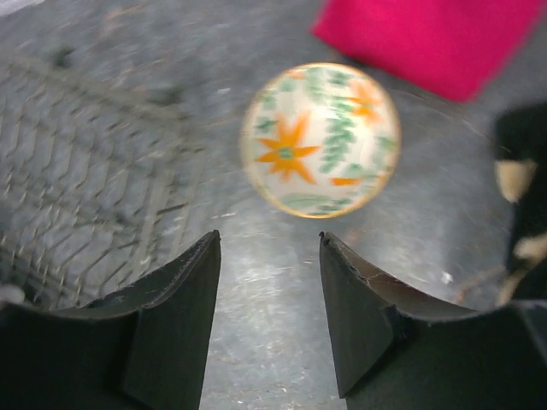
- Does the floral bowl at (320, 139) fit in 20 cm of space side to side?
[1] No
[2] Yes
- 2
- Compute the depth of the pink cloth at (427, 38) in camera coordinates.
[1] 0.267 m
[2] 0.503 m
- 1
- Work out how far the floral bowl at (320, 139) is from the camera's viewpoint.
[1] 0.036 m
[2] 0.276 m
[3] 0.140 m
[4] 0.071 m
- 2
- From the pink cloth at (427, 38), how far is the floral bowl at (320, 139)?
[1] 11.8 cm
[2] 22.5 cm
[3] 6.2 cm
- 1
